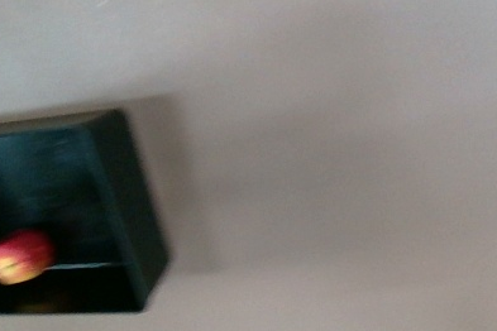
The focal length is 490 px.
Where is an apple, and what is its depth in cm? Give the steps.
Position in the image: (18, 257)
Endpoints: (8, 237), (31, 278)
Apparent span = sqrt((31 - 8)^2 + (278 - 237)^2) = 47 px
Real span ≈ 6.3 cm
Distance = focal length * real span / apparent span = 490 * 6.3 / 47 = 65.7 cm
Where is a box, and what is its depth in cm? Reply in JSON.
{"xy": [134, 214], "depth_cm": 58.1}
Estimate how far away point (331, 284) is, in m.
0.651
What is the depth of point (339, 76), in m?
0.535
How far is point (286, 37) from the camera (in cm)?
52.7
